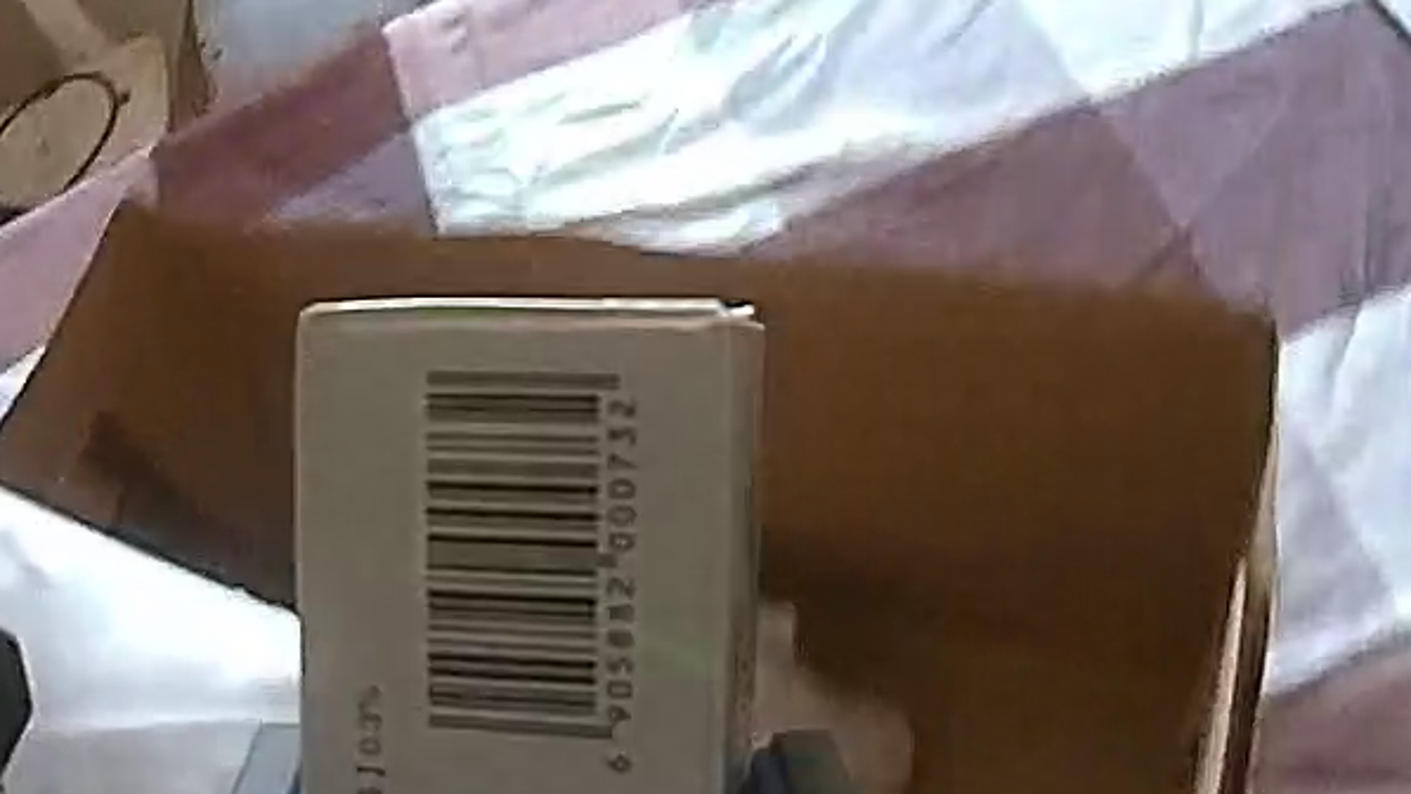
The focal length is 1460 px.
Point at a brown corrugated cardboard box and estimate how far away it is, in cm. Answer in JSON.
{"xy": [1017, 492], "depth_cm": 26.2}
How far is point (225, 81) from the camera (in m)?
1.060
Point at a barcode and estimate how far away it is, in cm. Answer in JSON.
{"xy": [506, 447], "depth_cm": 9.9}
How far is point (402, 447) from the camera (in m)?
0.101
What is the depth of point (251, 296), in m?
0.301
